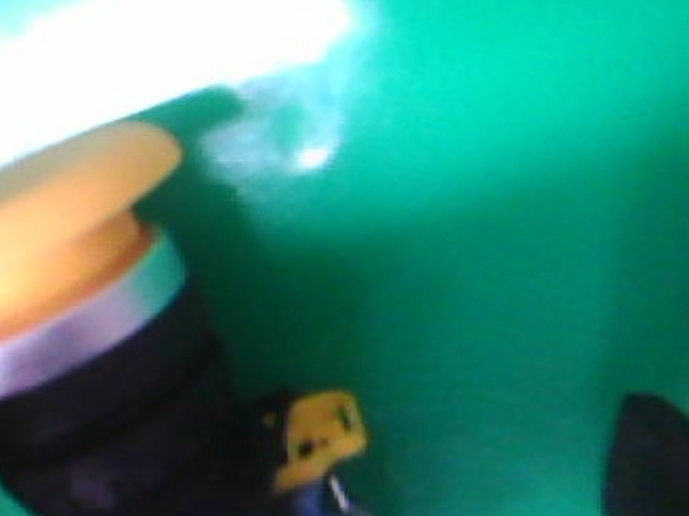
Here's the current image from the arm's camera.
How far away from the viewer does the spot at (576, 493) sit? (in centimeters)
13.6cm from the camera.
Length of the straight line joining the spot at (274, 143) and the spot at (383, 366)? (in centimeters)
I'd say 3.2cm.
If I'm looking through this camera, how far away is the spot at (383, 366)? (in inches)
5.2in.
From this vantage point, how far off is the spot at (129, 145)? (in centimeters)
Roughly 10.1cm.
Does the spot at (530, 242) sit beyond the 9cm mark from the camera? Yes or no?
Yes
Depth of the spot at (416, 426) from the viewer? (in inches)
Roughly 5.3in.
